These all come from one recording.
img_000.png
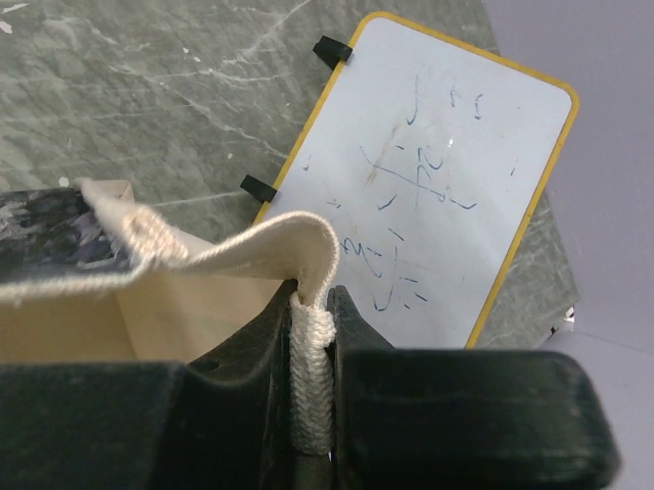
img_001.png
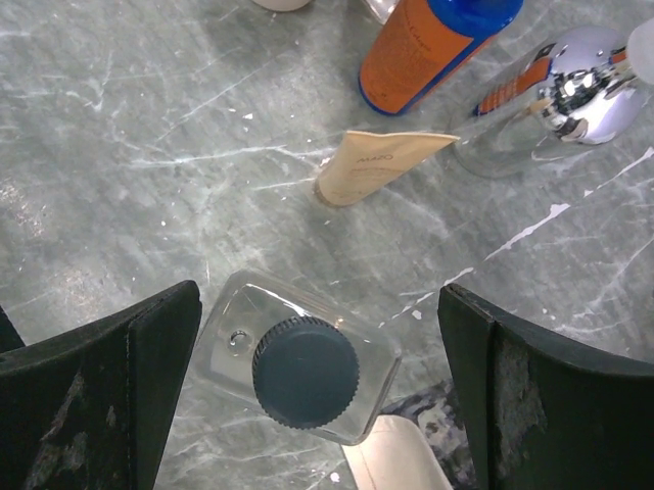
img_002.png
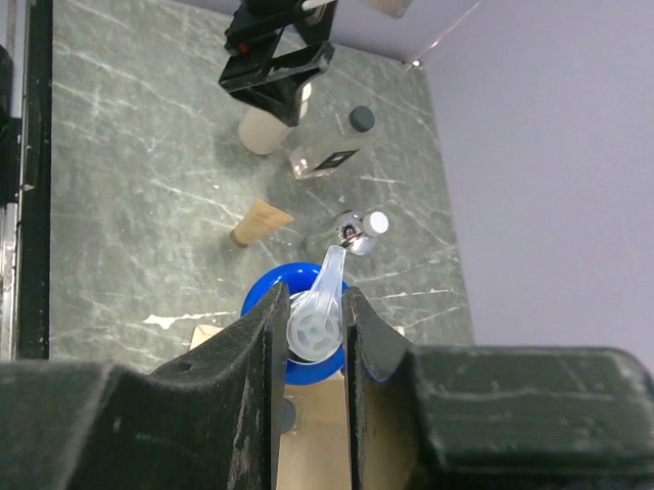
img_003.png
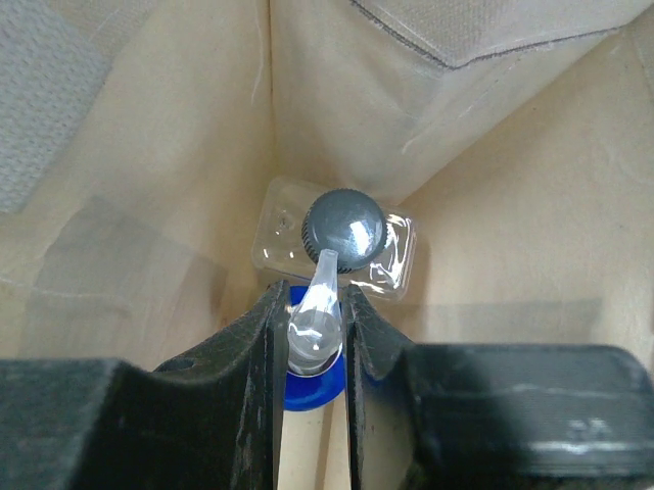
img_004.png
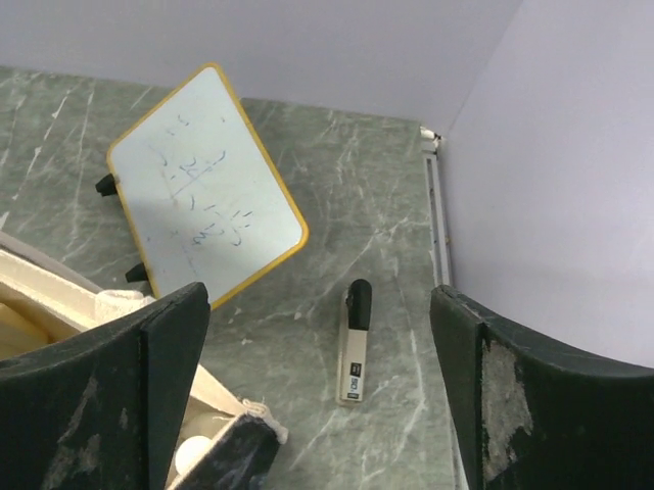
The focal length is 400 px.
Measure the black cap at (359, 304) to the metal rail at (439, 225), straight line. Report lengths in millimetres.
233

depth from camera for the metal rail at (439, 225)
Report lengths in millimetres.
649

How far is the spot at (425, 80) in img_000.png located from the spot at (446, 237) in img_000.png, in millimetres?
145

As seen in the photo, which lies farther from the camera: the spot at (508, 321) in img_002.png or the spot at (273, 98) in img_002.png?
spot at (508, 321) in img_002.png

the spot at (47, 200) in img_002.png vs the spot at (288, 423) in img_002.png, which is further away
spot at (47, 200) in img_002.png

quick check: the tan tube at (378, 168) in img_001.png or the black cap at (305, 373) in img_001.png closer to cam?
black cap

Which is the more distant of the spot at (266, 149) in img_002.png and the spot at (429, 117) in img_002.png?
spot at (429, 117) in img_002.png

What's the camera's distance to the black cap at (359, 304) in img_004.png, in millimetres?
495

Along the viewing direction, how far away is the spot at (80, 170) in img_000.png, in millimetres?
312

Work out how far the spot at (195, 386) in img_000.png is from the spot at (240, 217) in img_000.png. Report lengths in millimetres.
349

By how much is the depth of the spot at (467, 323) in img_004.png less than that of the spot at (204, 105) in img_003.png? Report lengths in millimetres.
28

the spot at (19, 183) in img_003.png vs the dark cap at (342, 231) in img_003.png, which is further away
dark cap at (342, 231) in img_003.png

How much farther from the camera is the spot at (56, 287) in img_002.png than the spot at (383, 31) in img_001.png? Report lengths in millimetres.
225

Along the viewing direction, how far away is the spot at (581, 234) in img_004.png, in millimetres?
376

